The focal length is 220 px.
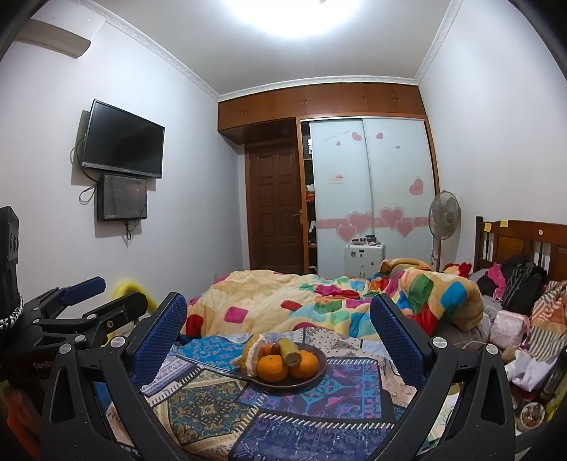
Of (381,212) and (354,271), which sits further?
(381,212)

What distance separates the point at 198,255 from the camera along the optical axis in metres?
2.126

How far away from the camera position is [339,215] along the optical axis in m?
2.250

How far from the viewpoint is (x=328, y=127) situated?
2.200 meters

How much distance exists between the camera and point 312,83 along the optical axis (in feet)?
6.929

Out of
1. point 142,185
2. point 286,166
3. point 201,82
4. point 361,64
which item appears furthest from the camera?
point 286,166

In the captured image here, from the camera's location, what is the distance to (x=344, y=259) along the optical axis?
1930 millimetres

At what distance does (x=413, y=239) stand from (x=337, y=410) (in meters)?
2.188

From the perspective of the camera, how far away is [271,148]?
2973 millimetres

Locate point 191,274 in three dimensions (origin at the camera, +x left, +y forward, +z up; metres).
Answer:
(0.830, 1.994, -0.379)

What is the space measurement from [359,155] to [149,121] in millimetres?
2032

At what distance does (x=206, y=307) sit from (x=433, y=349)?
3.232 feet

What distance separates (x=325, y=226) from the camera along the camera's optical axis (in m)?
2.302

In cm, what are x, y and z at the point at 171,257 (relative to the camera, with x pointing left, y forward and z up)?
(90.4, 172.3, -18.9)

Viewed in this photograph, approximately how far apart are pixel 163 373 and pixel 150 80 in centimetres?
203.7

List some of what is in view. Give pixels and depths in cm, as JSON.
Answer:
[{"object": "pale peeled segment", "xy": [252, 354], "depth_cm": 41.7}, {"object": "banana", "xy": [287, 351], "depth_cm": 39.7}]

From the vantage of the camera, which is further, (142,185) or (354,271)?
(354,271)

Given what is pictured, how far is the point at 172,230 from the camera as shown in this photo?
1755 mm
